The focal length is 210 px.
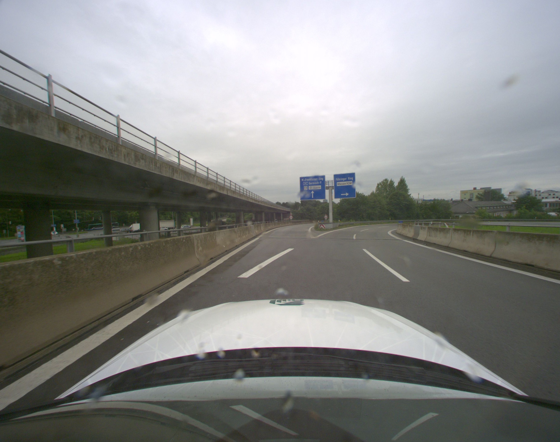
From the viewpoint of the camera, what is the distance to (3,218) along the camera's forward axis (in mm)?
79543

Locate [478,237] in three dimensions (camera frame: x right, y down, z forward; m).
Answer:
(8.27, 0.73, 8.90)

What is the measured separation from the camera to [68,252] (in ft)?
13.9

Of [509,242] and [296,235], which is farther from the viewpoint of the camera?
[296,235]

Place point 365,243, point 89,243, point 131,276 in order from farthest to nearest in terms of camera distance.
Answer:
1. point 89,243
2. point 365,243
3. point 131,276

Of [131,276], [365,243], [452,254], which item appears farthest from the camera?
[365,243]

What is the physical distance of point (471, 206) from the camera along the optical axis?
77.5m

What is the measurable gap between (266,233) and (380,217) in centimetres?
4244

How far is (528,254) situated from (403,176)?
2917 inches

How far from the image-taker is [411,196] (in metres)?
68.1

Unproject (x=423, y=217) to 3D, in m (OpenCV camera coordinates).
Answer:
(40.97, -0.62, 61.71)

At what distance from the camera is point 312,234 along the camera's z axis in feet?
74.7

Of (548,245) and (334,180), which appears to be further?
(334,180)

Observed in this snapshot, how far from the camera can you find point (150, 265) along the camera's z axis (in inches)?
183

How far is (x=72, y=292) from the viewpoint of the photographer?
297 cm

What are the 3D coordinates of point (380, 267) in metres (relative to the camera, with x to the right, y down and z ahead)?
(3.06, 1.49, 6.65)

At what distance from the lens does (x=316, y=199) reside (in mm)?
38444

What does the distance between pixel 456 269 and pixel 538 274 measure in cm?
194

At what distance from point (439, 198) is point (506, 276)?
72886mm

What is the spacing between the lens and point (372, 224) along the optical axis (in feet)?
146

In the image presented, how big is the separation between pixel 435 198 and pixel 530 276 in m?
72.2

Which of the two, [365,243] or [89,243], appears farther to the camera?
[89,243]

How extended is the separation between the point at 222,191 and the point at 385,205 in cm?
4928
